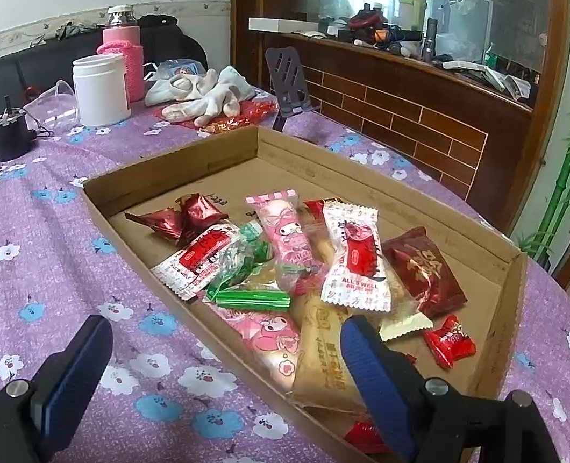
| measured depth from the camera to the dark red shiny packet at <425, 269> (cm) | 20.4 |
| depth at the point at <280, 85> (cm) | 34.5 |
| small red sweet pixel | <449, 342> |
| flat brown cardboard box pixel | <175, 166> |
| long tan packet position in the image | <325, 350> |
